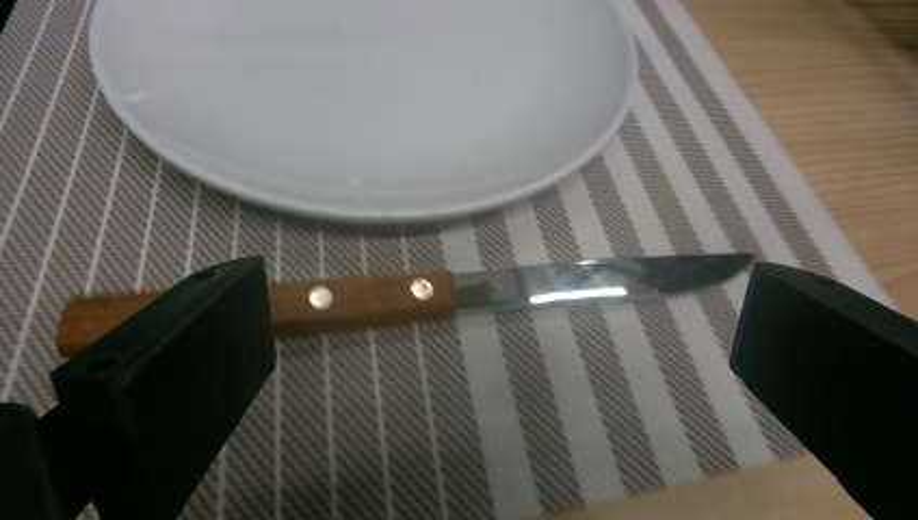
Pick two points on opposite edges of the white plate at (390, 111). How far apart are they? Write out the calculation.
Physical span ≈ 16.4 cm
Opposite edges: (115, 110), (626, 110)
Apparent span = 626 - 115 = 511 px
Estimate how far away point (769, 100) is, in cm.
21.1
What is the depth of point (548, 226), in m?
0.158
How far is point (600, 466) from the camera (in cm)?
12.0
